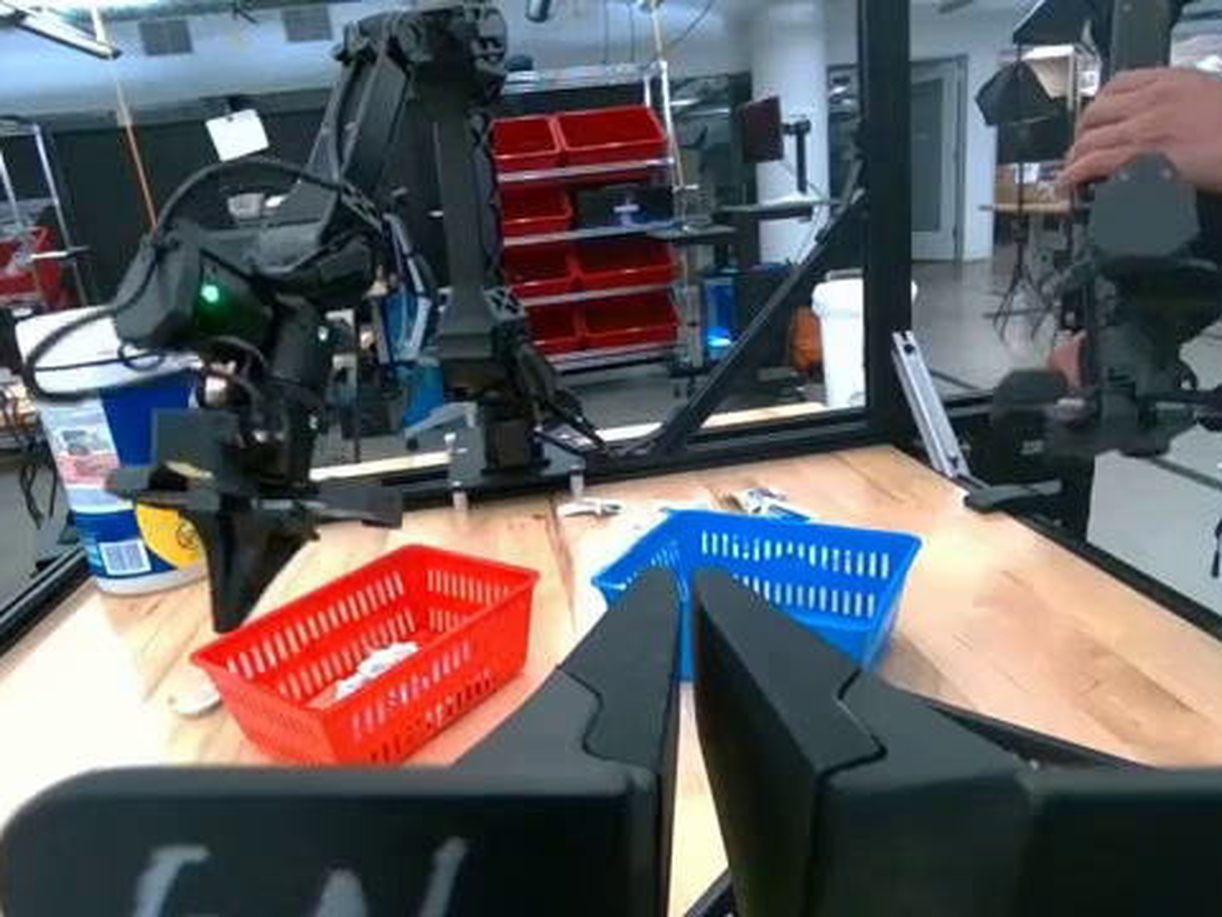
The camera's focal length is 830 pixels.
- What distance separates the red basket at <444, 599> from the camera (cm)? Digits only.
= 50.4
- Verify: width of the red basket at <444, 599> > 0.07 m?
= yes
